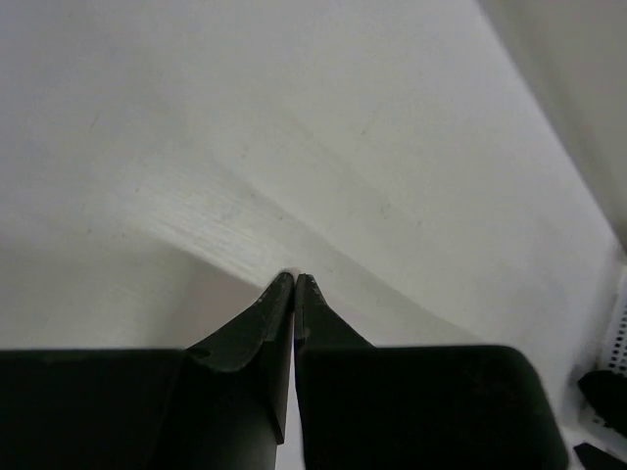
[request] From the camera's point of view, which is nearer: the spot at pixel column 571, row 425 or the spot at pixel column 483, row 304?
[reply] The spot at pixel column 483, row 304.
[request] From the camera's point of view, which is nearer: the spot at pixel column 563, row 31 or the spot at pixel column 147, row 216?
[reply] The spot at pixel column 147, row 216.
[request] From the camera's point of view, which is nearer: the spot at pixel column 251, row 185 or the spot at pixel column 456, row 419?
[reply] The spot at pixel column 456, row 419.
